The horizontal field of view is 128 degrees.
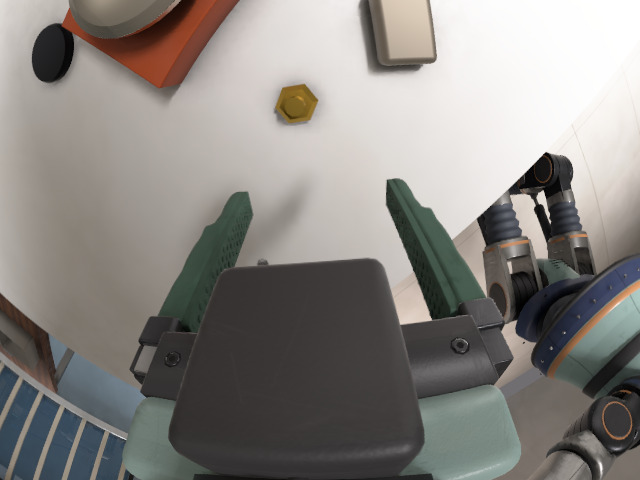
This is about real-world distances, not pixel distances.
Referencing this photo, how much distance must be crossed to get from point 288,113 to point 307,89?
3.8 cm

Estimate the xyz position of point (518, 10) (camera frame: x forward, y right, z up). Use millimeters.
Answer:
(209, 244, 282)

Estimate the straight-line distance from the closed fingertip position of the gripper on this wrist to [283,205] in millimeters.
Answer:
207

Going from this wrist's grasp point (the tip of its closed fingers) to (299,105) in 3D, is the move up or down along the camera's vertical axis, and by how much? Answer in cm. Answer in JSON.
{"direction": "up", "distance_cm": 10.8}

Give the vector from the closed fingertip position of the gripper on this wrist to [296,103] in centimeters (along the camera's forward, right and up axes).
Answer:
(9.4, -2.2, 11.0)

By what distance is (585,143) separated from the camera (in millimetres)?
1001

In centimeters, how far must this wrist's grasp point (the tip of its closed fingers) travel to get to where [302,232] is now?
22.6

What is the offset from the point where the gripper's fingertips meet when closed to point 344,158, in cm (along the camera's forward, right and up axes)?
(16.6, 3.1, 7.2)

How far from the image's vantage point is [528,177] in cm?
77.0

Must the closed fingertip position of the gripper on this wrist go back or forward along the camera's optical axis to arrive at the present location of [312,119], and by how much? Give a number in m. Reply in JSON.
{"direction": "forward", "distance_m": 0.139}

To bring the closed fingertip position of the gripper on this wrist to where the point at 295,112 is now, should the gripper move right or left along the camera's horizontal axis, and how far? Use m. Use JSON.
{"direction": "left", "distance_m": 0.023}

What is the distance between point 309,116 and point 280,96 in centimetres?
3.9

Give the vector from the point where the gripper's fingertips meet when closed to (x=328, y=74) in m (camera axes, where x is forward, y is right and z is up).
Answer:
(0.109, 0.011, 0.155)

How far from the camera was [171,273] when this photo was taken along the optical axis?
43.5 centimetres

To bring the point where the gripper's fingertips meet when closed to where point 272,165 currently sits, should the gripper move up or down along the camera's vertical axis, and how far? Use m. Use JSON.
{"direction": "up", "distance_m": 0.065}

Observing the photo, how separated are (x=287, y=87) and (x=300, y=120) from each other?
0.040 meters

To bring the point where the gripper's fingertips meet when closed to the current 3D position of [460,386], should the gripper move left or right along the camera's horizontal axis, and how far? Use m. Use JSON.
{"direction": "right", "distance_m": 0.030}

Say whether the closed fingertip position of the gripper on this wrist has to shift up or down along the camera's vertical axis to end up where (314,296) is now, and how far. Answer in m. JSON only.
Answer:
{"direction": "down", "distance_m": 0.034}

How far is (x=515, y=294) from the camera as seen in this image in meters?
0.570

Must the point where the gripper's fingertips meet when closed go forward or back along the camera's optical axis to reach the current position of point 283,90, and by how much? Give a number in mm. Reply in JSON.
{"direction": "forward", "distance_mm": 106}
